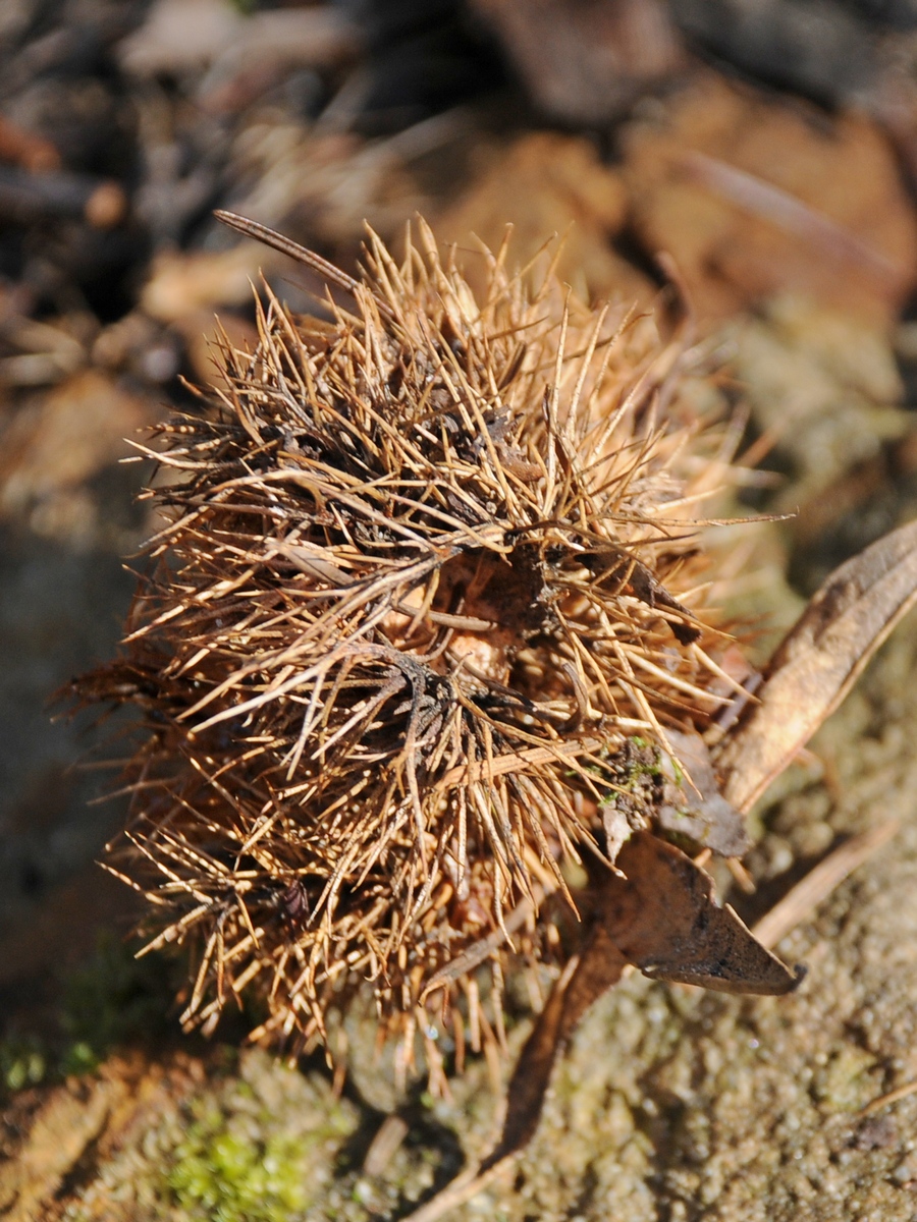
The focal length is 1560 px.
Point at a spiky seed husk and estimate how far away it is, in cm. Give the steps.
Location: (405, 631)
Endpoints: (258, 1035), (545, 277)
Span in pixels = √((545 − 258)² + (1035 − 277)²) = 811 px
Real span ≈ 5.2 cm
Depth = focal length × real span ÷ span in pixels = 1560 × 5.2 ÷ 811 = 10.0 cm
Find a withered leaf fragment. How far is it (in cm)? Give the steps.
Location: (683, 925)
Endpoints: (609, 874), (777, 994)
Span in pixels = √((777 − 609)² + (994 − 874)²) = 206 px
Real span ≈ 1.3 cm
Depth = focal length × real span ÷ span in pixels = 1560 × 1.3 ÷ 206 = 9.8 cm
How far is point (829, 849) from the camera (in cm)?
12.2
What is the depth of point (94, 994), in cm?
12.7
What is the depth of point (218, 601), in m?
0.100
